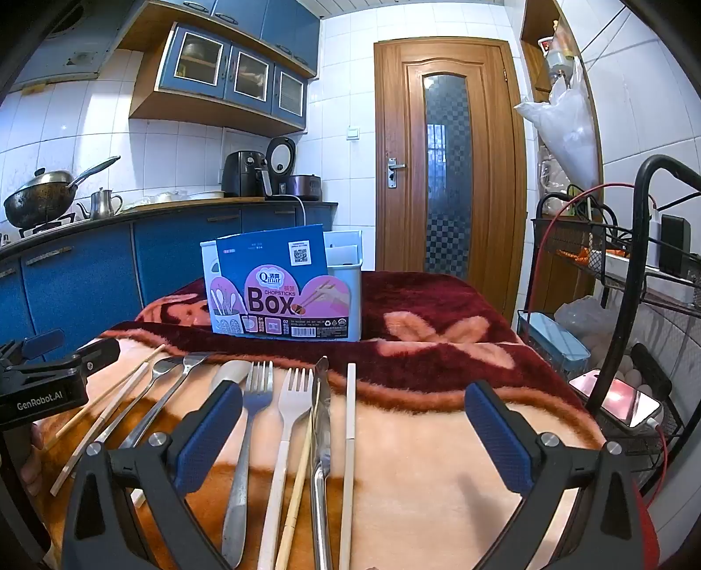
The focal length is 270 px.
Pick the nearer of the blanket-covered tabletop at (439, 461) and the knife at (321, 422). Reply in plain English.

Comparing how far the blanket-covered tabletop at (439, 461) and the knife at (321, 422) are from the camera, the nearer is the blanket-covered tabletop.

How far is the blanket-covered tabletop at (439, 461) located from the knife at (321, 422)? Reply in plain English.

The Euclidean distance from the blanket-covered tabletop at (439, 461) to the knife at (321, 422) measures 3.2 inches.

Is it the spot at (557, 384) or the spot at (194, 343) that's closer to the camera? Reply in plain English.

Looking at the spot at (557, 384) and the spot at (194, 343), what sits nearer the lens is the spot at (557, 384).

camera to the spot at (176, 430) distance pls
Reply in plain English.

The scene depth at the spot at (176, 430) is 2.5 inches.

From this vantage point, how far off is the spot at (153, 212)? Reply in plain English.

Looking through the camera, the spot at (153, 212) is about 24.9 inches away.

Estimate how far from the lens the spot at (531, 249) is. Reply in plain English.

From the viewpoint of this photo, the spot at (531, 249) is 48.7 inches away.

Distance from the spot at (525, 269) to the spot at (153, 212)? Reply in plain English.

The spot at (153, 212) and the spot at (525, 269) sit about 66.7 inches from each other.

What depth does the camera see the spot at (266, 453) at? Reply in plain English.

The depth of the spot at (266, 453) is 5.2 inches.

